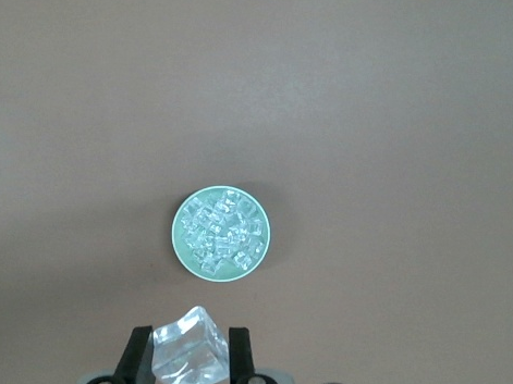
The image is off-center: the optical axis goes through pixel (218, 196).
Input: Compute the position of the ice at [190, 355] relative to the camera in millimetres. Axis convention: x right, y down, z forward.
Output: [-11, 61, 162]
